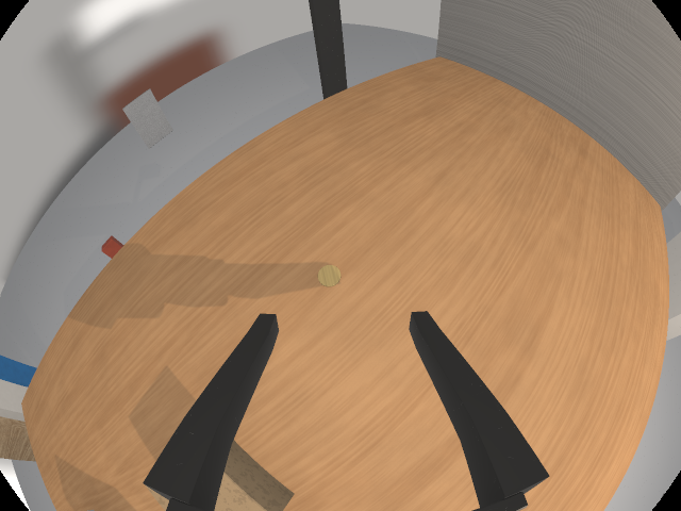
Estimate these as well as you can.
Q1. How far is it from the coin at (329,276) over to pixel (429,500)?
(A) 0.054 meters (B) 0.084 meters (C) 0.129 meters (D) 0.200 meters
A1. D

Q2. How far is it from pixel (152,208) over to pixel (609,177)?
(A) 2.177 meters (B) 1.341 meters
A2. A

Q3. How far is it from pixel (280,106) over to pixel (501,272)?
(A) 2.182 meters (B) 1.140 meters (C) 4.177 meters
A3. A

